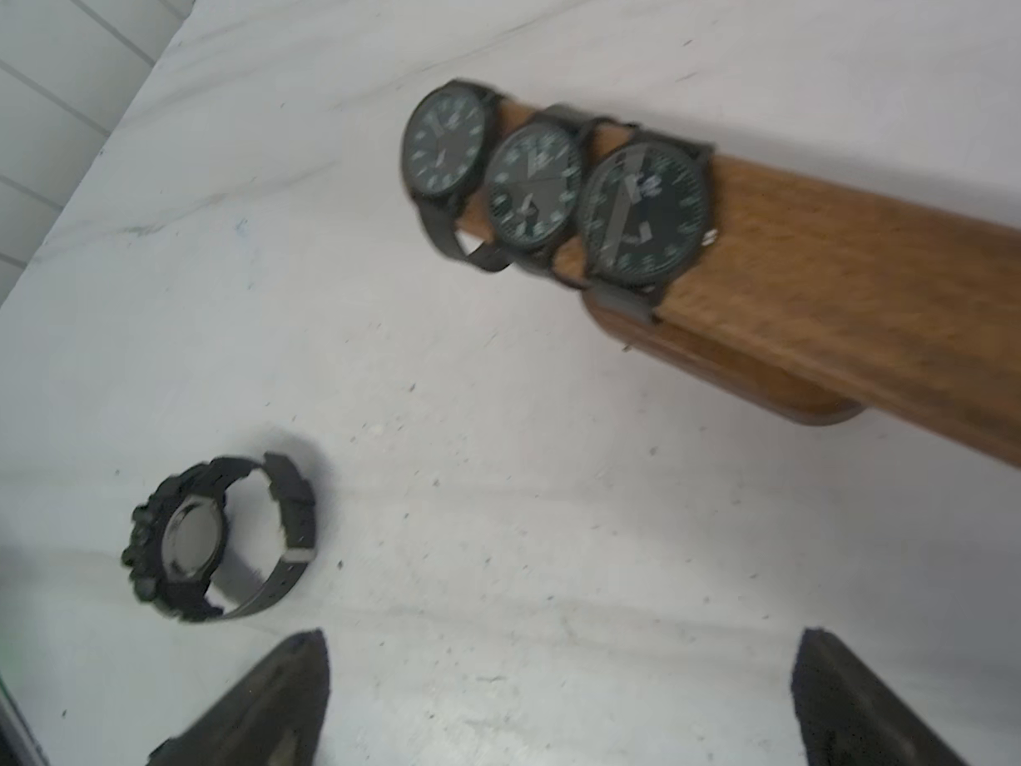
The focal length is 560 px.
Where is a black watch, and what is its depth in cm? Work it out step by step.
Position in the image: (645, 216)
Edges: (578, 209), (711, 243)
Apparent size = √((711 − 578)² + (243 − 209)²) = 137 px
Physical size ≈ 3.5 cm
Depth = focal length × physical size / apparent size = 560 × 3.5 / 137 = 14.3 cm
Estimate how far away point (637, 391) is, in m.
0.190
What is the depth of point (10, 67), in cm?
52.6
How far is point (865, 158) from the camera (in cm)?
17.6
